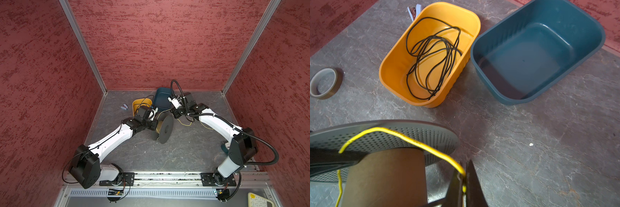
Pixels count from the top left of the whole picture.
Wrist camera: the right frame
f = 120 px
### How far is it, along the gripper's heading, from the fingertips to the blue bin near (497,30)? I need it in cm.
Around 25.1 cm forward.

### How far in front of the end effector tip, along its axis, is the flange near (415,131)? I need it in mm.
Close to 39 mm.

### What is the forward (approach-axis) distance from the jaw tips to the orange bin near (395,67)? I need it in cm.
The orange bin near (395,67): 24.8 cm.

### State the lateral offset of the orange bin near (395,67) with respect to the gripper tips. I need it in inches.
About 6.5 in to the left.

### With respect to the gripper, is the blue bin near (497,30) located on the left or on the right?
I'm going with right.

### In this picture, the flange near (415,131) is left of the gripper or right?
left

